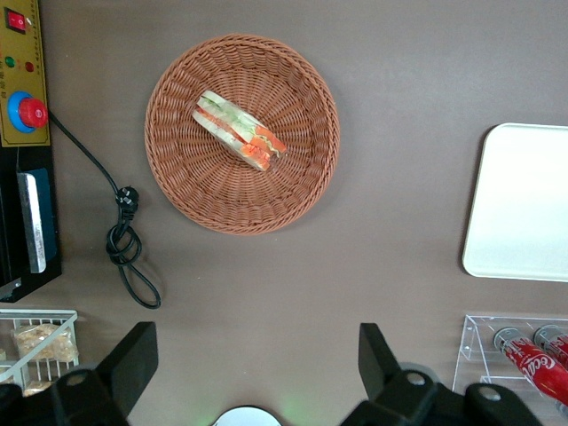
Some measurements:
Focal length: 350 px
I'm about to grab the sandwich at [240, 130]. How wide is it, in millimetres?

52 mm wide.

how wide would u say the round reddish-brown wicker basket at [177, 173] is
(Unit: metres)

Something like 0.292 m.

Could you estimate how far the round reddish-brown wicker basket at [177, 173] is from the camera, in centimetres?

55.6 cm from the camera.

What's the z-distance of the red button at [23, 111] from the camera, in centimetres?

Roughly 48.3 cm from the viewpoint.

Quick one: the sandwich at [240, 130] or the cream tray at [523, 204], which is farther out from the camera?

the cream tray

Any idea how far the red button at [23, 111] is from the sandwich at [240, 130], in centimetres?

I get 31.5 cm.

